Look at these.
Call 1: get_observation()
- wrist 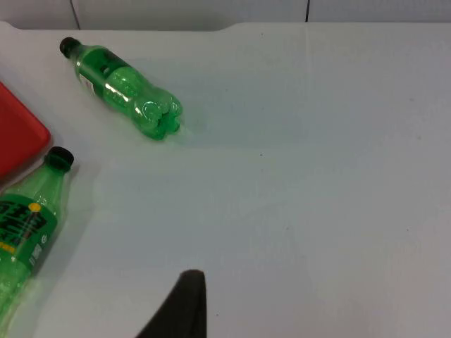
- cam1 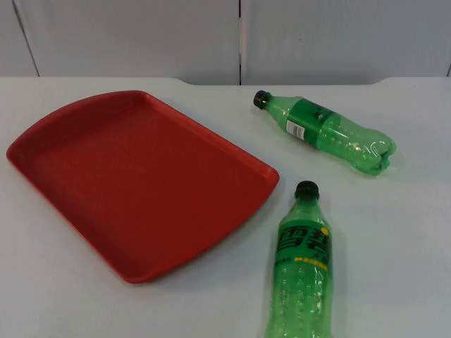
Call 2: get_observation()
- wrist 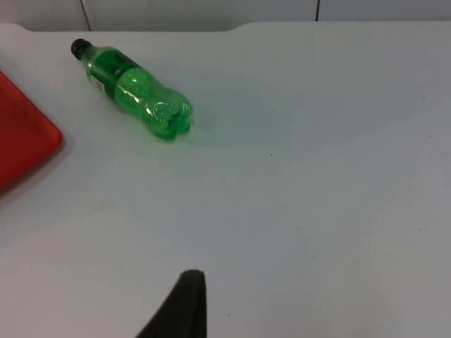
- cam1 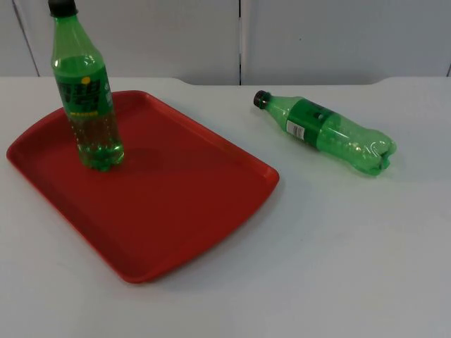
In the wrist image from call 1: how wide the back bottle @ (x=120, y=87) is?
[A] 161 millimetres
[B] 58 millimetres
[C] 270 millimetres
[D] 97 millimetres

B

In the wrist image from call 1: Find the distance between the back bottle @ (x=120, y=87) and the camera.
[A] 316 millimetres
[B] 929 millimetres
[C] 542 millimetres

C

